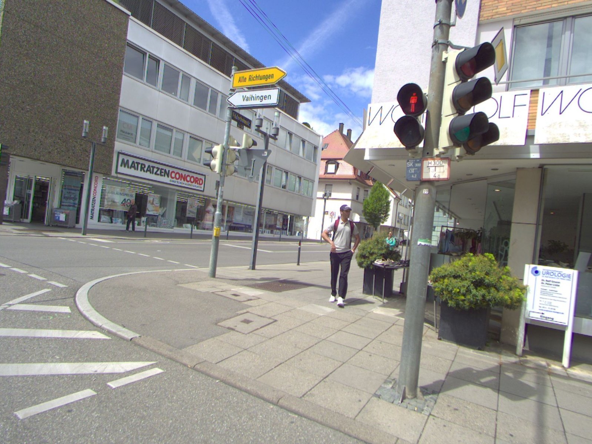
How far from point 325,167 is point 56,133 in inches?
1370

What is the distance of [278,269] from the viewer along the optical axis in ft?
37.6

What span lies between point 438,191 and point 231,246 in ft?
53.1

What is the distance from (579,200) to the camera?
751cm

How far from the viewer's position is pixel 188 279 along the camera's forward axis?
7605mm

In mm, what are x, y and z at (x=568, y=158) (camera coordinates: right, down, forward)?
(3475, -783, 4670)

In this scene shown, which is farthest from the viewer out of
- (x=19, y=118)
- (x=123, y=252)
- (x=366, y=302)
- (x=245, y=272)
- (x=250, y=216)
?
(x=250, y=216)

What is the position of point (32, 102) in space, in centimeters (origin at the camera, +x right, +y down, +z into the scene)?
(-1109, -483, 1557)

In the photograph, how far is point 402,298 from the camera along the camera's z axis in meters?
8.04

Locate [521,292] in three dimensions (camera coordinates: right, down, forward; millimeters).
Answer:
(3002, 901, 4833)

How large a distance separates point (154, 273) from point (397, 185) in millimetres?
6036

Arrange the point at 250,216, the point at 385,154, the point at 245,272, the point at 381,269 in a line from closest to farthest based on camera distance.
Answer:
the point at 385,154, the point at 381,269, the point at 245,272, the point at 250,216

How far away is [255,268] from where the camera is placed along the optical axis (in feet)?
35.7

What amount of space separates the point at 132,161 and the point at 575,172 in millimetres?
19554

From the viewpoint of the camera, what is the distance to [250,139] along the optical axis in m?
8.19

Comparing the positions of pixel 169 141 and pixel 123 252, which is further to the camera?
pixel 169 141

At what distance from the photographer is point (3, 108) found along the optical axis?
47.6 ft

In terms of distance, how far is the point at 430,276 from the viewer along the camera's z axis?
3.35 metres

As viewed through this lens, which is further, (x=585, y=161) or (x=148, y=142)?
(x=148, y=142)

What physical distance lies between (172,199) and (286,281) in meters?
16.4

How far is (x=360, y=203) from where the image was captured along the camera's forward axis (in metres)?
47.7

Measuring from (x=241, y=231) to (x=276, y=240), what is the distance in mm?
3217

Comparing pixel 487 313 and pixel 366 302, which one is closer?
pixel 487 313
